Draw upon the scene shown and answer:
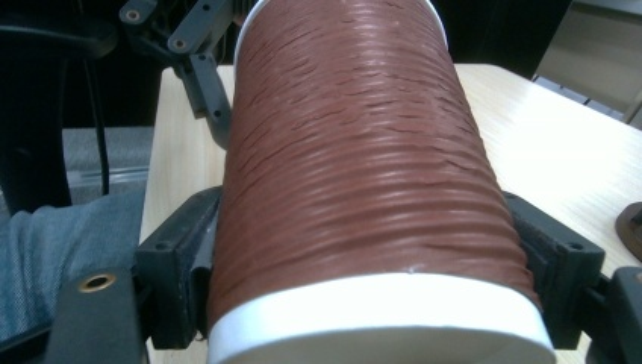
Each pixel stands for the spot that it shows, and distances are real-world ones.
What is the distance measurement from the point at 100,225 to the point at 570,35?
198.1 centimetres

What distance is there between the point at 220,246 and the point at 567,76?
1.98 m

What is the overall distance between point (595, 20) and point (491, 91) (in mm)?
1447

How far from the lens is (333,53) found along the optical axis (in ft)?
0.22

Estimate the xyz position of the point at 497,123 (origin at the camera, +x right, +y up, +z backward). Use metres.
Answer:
(0.220, 0.073, -0.408)

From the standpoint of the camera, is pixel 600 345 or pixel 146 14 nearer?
pixel 600 345

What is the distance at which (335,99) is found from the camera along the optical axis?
0.201 ft

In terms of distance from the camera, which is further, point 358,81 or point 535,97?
point 535,97

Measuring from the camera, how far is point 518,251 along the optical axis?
5.7cm

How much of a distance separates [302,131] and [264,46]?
0.03m

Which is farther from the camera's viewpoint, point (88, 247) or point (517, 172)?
point (517, 172)

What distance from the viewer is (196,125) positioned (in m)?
0.33

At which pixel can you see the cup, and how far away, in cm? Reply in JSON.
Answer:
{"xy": [356, 152], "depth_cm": 5.5}

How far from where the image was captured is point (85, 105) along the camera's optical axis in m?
1.28

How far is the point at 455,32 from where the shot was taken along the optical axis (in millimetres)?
1368

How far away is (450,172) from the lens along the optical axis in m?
0.06

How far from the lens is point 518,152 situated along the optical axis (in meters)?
0.35

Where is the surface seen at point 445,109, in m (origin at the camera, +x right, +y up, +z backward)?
(0.025, 0.015, -0.066)
